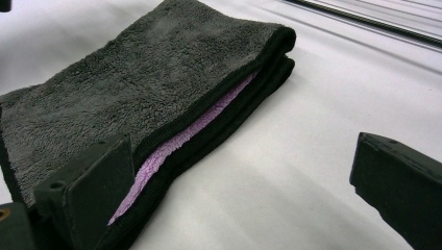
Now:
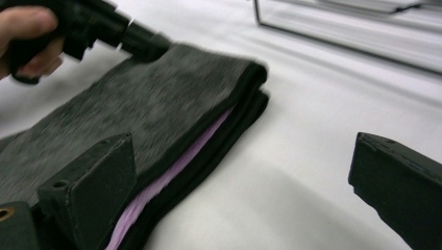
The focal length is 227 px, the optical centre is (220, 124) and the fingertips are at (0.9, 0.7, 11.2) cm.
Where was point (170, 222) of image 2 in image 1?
[188, 181]
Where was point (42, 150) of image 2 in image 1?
[57, 103]
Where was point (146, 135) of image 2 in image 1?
[166, 94]
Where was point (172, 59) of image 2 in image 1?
[194, 24]
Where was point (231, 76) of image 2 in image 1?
[258, 40]
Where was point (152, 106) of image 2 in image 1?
[173, 67]
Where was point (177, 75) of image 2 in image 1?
[200, 39]
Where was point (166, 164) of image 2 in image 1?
[188, 120]
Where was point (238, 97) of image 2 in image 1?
[263, 61]
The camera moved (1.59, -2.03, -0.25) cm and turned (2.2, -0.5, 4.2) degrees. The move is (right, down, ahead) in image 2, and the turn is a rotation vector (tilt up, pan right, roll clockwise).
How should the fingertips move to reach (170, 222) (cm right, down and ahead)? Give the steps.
Match in image 1: (188, 181)
Lens distortion: small
Corrected for the turn = (188, 181) rotated by (-2.2, 0.5, -4.2) degrees = (194, 192)
Disparity in y = 192 − 222 = -30 px
Pixels from centre = 192 − 124 = 68 px
Depth = (focal length × move down − pixels from centre × move ahead) / disparity = (227 × (-2.03) − 68 × (-0.25)) / (-30) = (-460.81 − (-17)) / (-30) = -443.81 / (-30) = 14.8 cm
Right of the camera = (x − centre x) × depth / focal length = (170 − 220) × 14.8 / 227 = -3.3 cm
Down from the camera = (y − centre y) × depth / focal length = (222 − 124) × 14.8 / 227 = 6.4 cm
Offset = (right, down, depth) − fingertips = (-3.3, 6.4, 14.8) − (0.9, 0.7, 11.2) = (-4.2, 5.7, 3.6) cm
Would closing now pinch that exact spot? no
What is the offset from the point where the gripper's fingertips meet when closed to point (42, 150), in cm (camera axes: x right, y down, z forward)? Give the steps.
Match in image 1: (57, 103)
Lens distortion: small
Corrected for the turn = (57, 103) rotated by (-2.2, 0.5, -4.2) degrees = (60, 124)
Disparity in y = 124 − 150 = -26 px
Pixels from centre = 124 − 124 = 0 px
Depth = (focal length × move down − pixels from centre × move ahead) / disparity = (227 × (-2.03) − 0 × (-0.25)) / (-26) = (-460.81 − 0) / (-26) = -460.81 / (-26) = 17.7 cm
Right of the camera = (x − centre x) × depth / focal length = (42 − 220) × 17.7 / 227 = -13.9 cm
Down from the camera = (y − centre y) × depth / focal length = (150 − 124) × 17.7 / 227 = 2.0 cm
Offset = (right, down, depth) − fingertips = (-13.9, 2.0, 17.7) − (0.9, 0.7, 11.2) = (-14.8, 1.3, 6.5) cm
Would closing now pinch that exact spot? no
